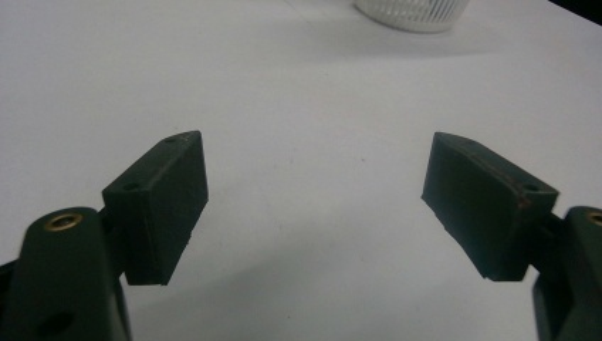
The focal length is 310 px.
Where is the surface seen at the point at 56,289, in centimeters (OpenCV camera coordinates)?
(-4.1, 2.0, 5.2)

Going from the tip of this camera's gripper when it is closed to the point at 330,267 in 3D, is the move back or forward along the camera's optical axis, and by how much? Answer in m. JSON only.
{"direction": "forward", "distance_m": 0.019}

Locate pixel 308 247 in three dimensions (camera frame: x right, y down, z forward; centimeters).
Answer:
(0.3, 3.3, 13.1)

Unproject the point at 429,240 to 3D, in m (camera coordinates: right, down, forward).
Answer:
(0.061, 0.033, 0.146)

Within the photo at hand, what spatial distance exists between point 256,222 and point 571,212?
0.104 meters

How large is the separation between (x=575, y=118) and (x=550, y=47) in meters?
0.181

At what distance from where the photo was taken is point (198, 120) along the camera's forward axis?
17.1 centimetres

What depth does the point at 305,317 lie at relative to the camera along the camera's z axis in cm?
11.1

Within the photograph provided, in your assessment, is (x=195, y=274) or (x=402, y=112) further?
(x=402, y=112)

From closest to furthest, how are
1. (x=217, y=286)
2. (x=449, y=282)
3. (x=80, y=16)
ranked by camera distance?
1. (x=217, y=286)
2. (x=449, y=282)
3. (x=80, y=16)

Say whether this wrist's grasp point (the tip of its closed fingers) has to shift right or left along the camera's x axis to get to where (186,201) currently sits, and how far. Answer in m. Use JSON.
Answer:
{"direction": "left", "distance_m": 0.038}

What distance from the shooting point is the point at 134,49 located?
20.5 centimetres

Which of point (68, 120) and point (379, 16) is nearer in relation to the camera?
point (68, 120)

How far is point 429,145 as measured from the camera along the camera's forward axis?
19.7 cm

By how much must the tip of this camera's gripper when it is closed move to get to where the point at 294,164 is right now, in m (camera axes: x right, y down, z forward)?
(-0.008, 0.001, 0.055)

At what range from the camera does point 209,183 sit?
14.3 centimetres

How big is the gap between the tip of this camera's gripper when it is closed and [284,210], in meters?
0.043

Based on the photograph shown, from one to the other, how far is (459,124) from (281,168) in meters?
0.143

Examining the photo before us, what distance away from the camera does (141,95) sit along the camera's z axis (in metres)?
0.174

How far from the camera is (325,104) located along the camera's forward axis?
206 millimetres

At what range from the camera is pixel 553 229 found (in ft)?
0.236

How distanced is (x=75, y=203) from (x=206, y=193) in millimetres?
61

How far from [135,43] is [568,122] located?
0.346 meters

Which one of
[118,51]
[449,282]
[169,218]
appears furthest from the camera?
[118,51]

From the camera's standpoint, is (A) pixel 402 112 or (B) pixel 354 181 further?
(A) pixel 402 112

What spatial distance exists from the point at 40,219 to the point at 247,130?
4.48 inches

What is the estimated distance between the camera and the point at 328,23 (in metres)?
0.301
